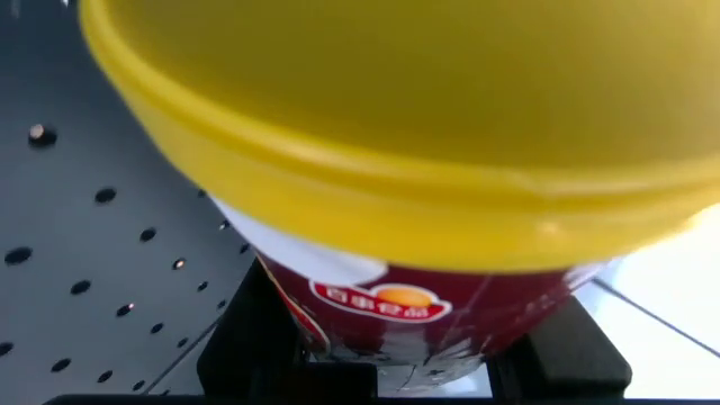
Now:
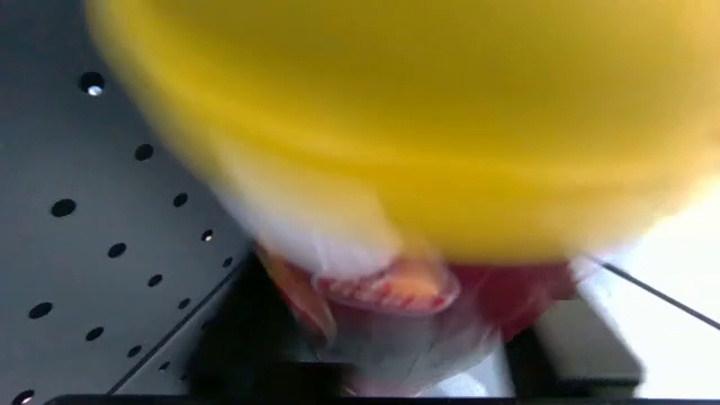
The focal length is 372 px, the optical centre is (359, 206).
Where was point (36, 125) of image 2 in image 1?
[138, 182]
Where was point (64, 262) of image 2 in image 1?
[142, 278]
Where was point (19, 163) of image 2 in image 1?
[124, 210]
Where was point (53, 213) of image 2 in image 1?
[140, 242]
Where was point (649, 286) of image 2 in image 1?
[627, 299]
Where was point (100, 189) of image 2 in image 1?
[172, 223]
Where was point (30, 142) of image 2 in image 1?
[133, 194]
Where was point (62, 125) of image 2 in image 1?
[154, 180]
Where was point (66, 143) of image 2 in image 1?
[155, 192]
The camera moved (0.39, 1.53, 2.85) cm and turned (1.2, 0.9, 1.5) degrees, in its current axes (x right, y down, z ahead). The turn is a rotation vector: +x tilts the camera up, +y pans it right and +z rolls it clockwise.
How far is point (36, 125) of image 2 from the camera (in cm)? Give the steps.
Match in image 1: (138, 182)
Lens distortion: small
Without the rotation = (138, 182) rotated by (-1.2, -0.9, -1.5) degrees = (130, 196)
Shift in x = 130 − 36 = 94 px
Pixels from centre = 130 − 359 = -229 px
Depth = (focal length × move right − pixels from centre × move ahead) ÷ shift = (372 × 0.39 − (-229) × 2.85) ÷ 94 = (145.08 − (-652.65)) ÷ 94 = 797.73 ÷ 94 = 8.5 cm
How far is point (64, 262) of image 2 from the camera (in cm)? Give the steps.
Match in image 1: (142, 278)
Lens distortion: small
Without the rotation = (142, 278) rotated by (-1.2, -0.9, -1.5) degrees = (135, 293)
Shift in x = 135 − 64 = 71 px
Pixels from centre = 135 − 359 = -224 px
Depth = (focal length × move right − pixels from centre × move ahead) ÷ shift = (372 × 0.39 − (-224) × 2.85) ÷ 71 = (145.08 − (-638.4)) ÷ 71 = 783.48 ÷ 71 = 11.0 cm
